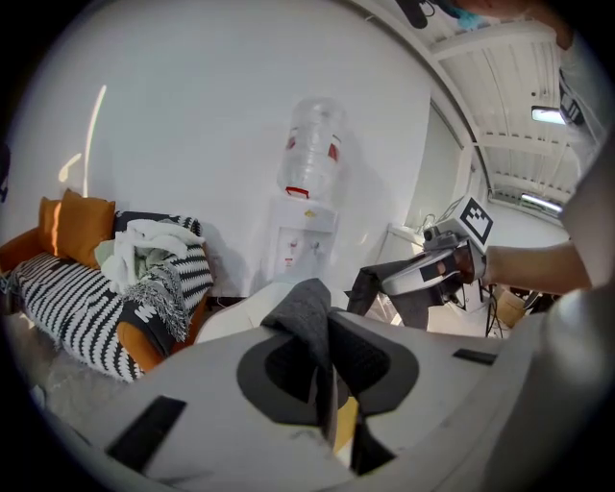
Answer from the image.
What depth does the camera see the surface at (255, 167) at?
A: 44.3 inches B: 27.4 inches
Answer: B
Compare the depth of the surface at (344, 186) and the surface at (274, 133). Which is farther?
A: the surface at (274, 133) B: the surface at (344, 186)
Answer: B
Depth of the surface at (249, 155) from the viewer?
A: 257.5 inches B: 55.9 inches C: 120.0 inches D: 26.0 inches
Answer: D
